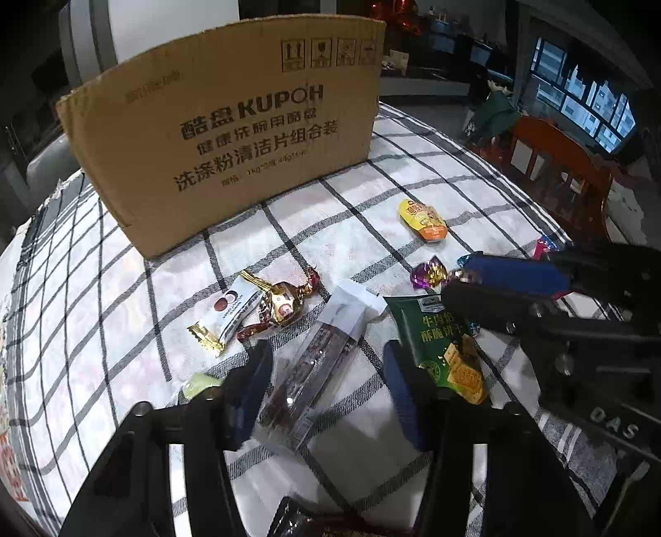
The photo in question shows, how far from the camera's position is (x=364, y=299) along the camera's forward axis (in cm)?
15.2

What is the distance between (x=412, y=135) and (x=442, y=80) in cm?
292.0

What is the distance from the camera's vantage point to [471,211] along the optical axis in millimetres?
210

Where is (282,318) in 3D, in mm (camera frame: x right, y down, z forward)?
(-25, 20, 138)

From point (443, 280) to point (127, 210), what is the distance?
19.6cm

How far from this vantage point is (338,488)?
0.330 ft

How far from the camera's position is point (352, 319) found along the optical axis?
13.8 cm

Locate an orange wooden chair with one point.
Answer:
[562, 165]

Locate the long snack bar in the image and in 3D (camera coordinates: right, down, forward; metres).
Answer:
(313, 371), at (-0.007, 0.046, 0.124)

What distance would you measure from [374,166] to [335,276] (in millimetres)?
143

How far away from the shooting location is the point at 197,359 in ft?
0.45

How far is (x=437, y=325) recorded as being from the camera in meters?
0.14

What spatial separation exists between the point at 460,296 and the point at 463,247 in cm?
10.6

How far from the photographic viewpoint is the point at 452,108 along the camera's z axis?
229.4 centimetres

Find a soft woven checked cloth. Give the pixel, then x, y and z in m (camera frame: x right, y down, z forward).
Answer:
[124, 314], at (-0.157, 0.026, 0.149)

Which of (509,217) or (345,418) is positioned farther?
(509,217)

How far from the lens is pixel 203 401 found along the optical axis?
0.226 ft

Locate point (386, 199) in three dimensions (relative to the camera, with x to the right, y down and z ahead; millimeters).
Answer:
(52, -72, 211)

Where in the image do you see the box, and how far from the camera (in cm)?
[231, 156], 15.1 cm

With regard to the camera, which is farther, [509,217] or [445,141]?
[445,141]

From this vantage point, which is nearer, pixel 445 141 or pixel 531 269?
pixel 531 269
